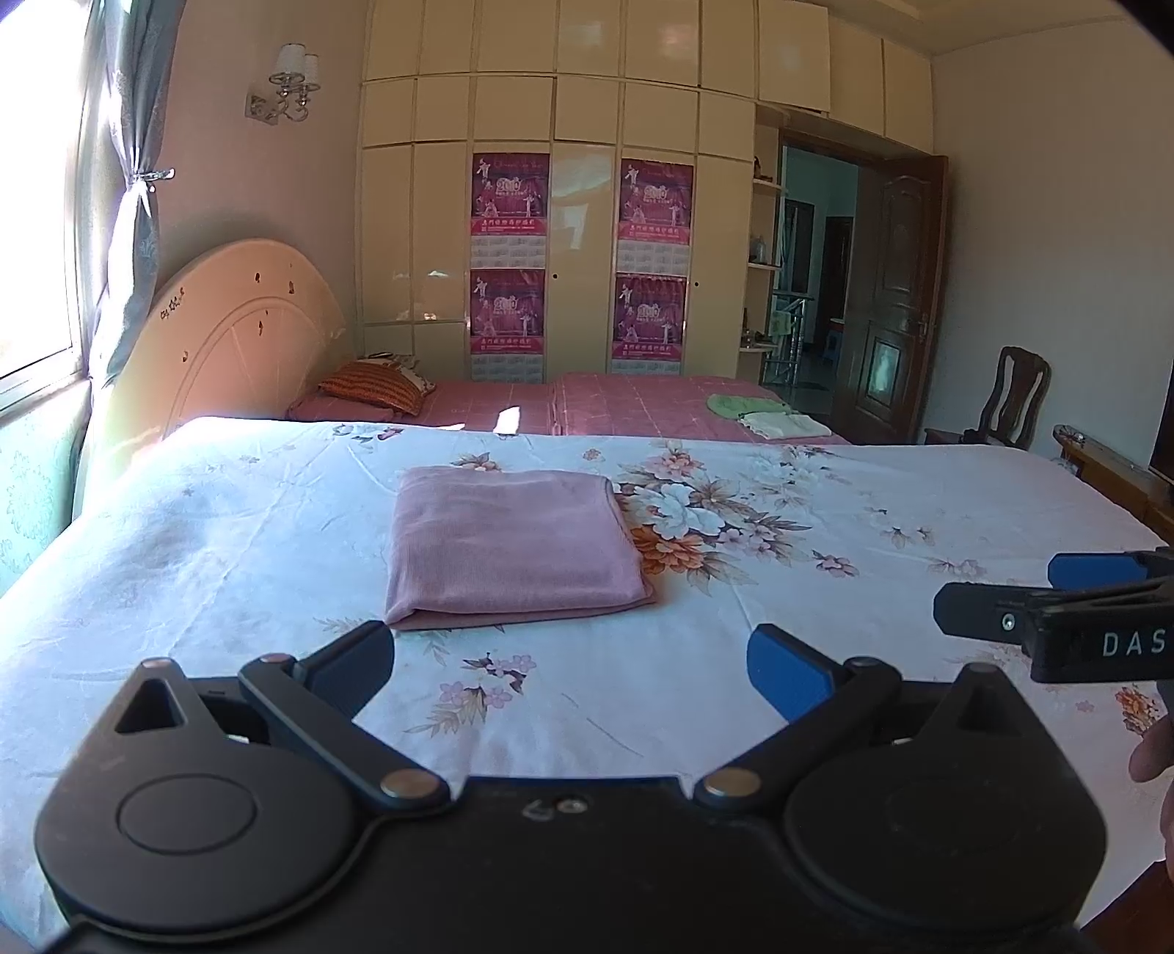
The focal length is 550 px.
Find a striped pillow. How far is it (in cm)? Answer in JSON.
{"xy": [368, 382], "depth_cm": 196.4}
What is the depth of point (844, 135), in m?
2.564
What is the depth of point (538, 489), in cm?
64.9
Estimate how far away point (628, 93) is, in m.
2.256
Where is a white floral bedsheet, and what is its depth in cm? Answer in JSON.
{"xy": [238, 544], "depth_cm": 55.0}
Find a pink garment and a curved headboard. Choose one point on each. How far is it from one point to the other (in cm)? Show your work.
Pink garment: at (491, 548), depth ≈ 52.9 cm
Curved headboard: at (246, 326), depth ≈ 140.9 cm
Difference in the image plane ≈ 109.2 cm
Depth difference = 140.9 - 52.9 = 88.0 cm
Straight-line distance = sqrt(difference in the image plane^2 + depth difference^2) = sqrt(109.2^2 + 88.0^2) = 140.2 cm
